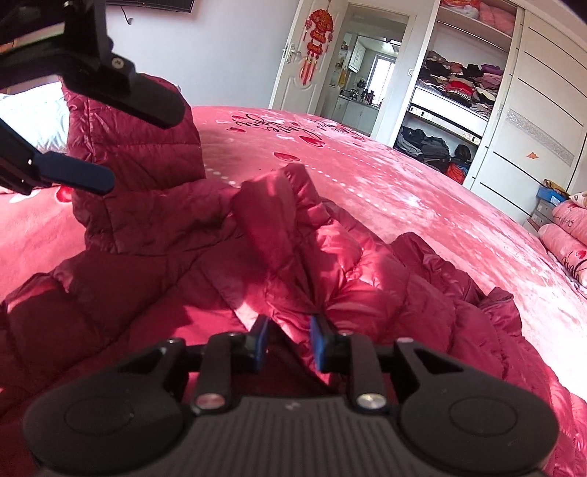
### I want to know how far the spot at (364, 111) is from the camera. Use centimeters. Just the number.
350

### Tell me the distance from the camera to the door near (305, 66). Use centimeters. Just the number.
215

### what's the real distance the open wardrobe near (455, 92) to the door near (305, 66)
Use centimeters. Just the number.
140

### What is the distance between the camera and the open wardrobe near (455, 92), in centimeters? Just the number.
164

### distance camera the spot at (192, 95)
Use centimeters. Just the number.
154

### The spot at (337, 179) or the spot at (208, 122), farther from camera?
spot at (208, 122)

